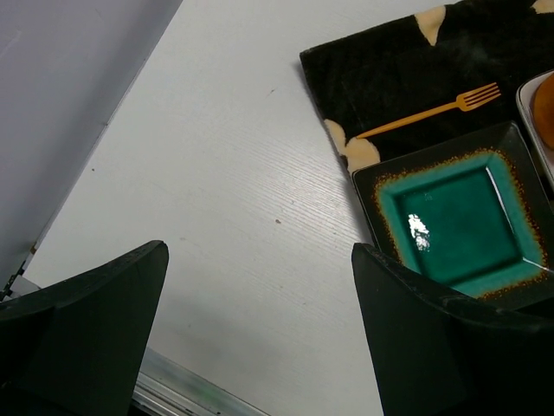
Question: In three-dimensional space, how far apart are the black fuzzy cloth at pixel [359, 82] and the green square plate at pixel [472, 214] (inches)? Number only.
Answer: 8.3

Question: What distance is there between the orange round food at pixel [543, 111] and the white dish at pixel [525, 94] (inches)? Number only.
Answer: 1.1

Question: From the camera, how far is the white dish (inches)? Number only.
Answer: 15.9

